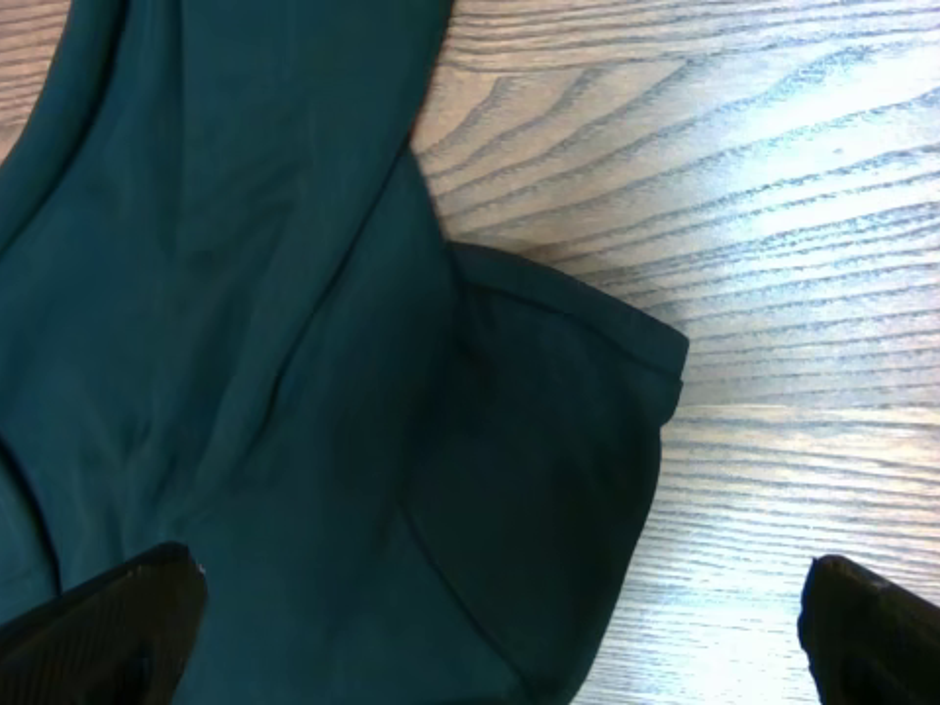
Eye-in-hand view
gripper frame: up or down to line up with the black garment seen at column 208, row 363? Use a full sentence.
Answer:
For pointing at the black garment seen at column 208, row 363, the required vertical shift in the gripper's frame is down.
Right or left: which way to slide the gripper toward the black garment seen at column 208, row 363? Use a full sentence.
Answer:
The side of the gripper that the black garment seen at column 208, row 363 is on is the left.
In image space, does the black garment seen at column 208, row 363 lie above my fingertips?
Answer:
Yes.
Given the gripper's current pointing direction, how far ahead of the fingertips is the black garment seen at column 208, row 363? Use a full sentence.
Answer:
Depth-wise, along the approach, the black garment seen at column 208, row 363 lies in front of the fingers by 14.4 cm.
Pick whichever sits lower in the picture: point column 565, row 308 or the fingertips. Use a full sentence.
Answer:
In the picture, the fingertips appear lower than point column 565, row 308.
